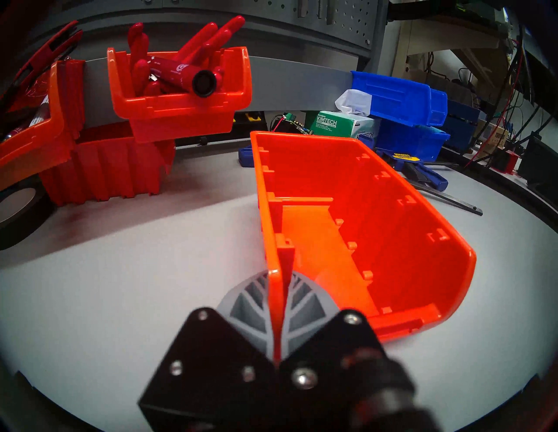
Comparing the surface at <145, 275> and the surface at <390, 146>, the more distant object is the surface at <390, 146>.
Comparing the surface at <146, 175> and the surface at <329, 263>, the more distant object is the surface at <146, 175>.
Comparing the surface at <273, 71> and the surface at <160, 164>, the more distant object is the surface at <273, 71>.
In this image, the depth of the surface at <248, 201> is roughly 25.1 cm.
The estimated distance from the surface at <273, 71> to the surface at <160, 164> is 23.1 cm.
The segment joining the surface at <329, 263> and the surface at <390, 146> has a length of 37.1 cm.
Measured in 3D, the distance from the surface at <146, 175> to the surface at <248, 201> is 12.0 cm.
